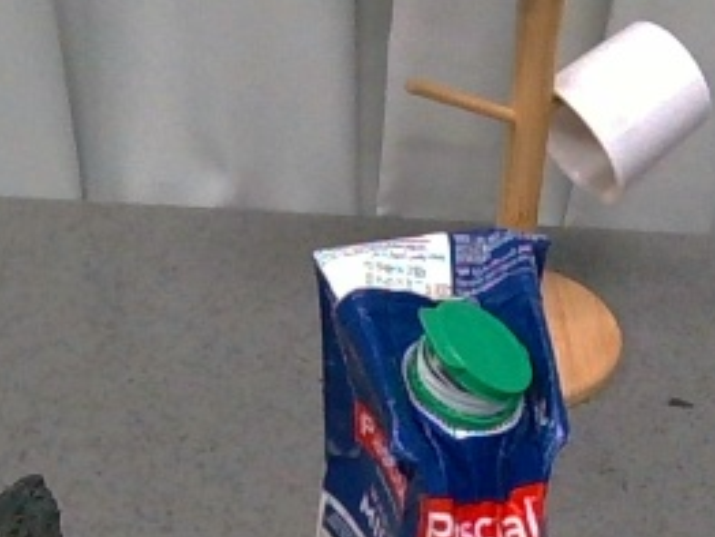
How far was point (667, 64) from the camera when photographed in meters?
0.531

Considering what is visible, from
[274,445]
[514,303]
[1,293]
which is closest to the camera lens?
[514,303]

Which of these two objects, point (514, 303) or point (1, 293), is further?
point (1, 293)

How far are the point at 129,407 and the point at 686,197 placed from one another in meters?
0.389

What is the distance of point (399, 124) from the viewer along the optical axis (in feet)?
2.279

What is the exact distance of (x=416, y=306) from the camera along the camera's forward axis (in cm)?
28.5

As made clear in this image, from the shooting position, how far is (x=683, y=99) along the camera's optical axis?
1.751 ft

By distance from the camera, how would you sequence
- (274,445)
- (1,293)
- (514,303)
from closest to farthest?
(514,303)
(274,445)
(1,293)

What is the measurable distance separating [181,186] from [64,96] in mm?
93

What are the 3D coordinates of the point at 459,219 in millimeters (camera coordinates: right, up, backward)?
(69, 32, -733)

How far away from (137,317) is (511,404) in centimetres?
39.0

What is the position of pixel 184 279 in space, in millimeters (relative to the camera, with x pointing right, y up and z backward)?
(-103, -7, -659)

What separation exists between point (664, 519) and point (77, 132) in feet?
1.481

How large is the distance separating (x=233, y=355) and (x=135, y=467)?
98 millimetres

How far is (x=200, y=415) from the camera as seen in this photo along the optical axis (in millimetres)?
551

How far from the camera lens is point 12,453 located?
1.717ft

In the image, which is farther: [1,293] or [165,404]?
[1,293]

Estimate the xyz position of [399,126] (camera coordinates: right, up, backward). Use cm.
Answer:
(2.7, 8.9, -69.6)

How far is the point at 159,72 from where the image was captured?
698 millimetres

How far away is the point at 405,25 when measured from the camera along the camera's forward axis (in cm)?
64.6

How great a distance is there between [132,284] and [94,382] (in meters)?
0.096

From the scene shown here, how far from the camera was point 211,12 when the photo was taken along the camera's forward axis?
0.673 m
